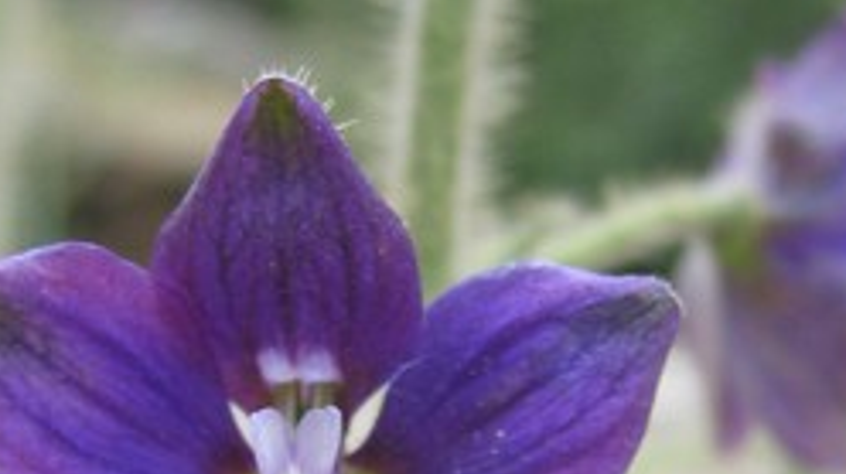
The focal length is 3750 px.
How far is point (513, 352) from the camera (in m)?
0.15
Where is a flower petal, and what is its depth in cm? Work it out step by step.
Location: (291, 257)
Endpoints: (247, 93), (346, 410)
Size in the image = sqrt((346 - 247)^2 + (410 - 93)^2) = 332 px
True size: about 1.3 cm
Distance = focal length * true size / size in the image = 3750 * 1.3 / 332 = 14.7 cm
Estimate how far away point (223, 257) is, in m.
0.15
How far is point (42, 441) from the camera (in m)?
0.15
